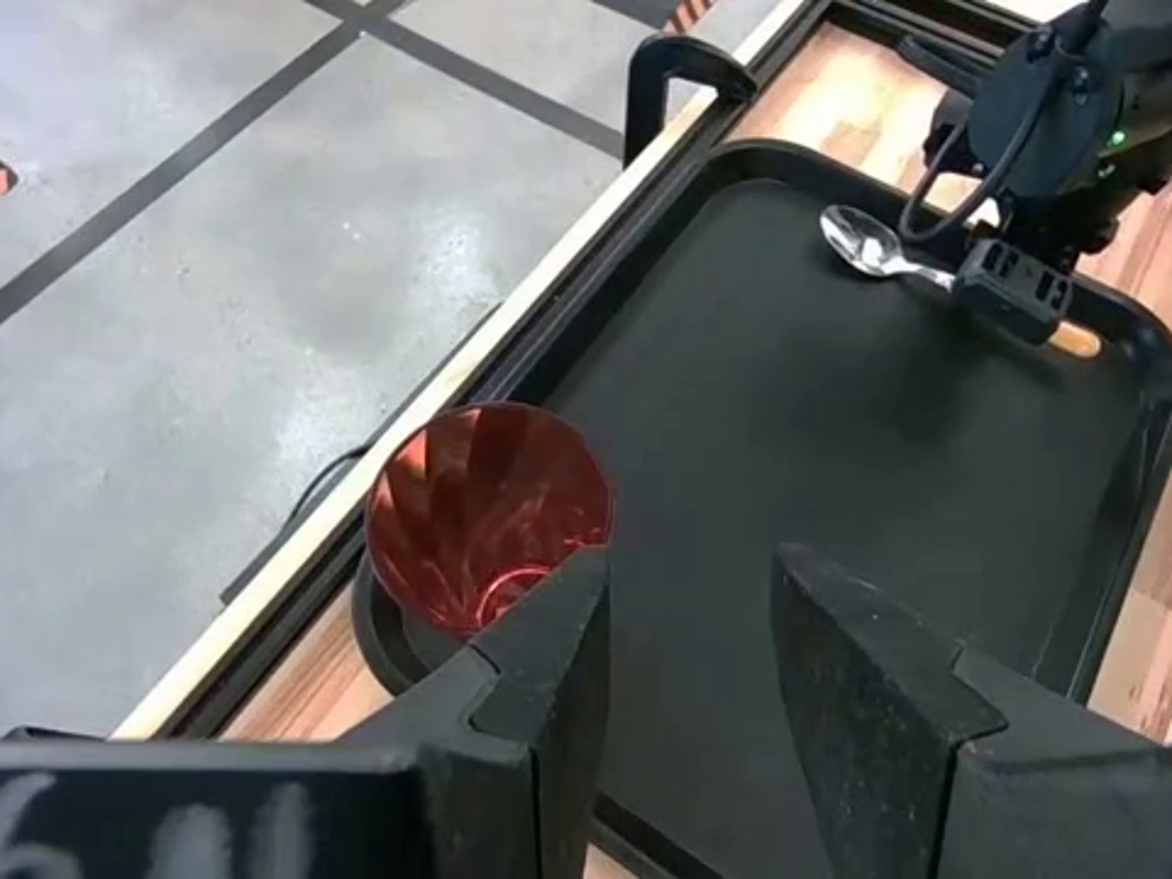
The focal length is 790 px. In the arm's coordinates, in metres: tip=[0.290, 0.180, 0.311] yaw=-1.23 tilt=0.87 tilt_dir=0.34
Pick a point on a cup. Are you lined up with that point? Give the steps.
Cup: pixel (491, 516)
Spot straight below the gripper: (652, 810)
Error right in the picture: about -0.071 m
Error up in the picture: about 0.110 m
Picture right, in the arm's axes = (cos(yaw), sin(yaw)) = (cos(-1.23), sin(-1.23)) = (0.334, -0.942)
Picture up, in the arm's axes = (-sin(yaw), cos(yaw)) = (0.942, 0.334)
Move = error right * picture right + error up * picture up = -0.071 * (0.334, -0.942) + 0.110 * (0.942, 0.334) = (0.080, 0.104) m
New position = tip + move = (0.290, 0.180) + (0.080, 0.104) = (0.370, 0.284) m
Length of the move = sqrt(0.080^2 + 0.104^2) = 0.131 m
Lined up (within 0.02 m)? 0.131 >= 0.02, so no
